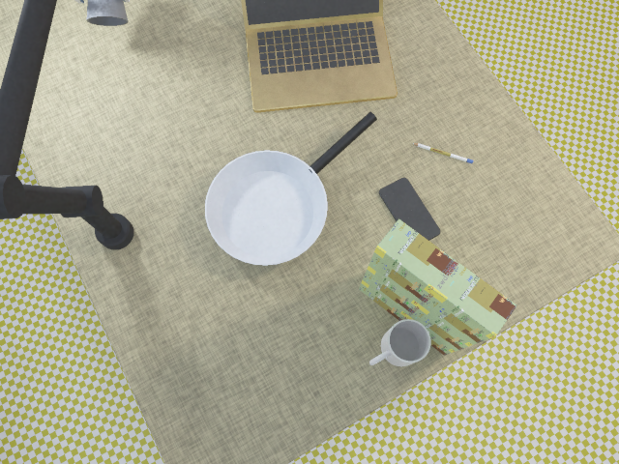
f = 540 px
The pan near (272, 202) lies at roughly 1097 mm from the camera.
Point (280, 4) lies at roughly 1189 mm from the camera.
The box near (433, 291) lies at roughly 752 mm from the camera.
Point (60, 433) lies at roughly 1700 mm from the camera.
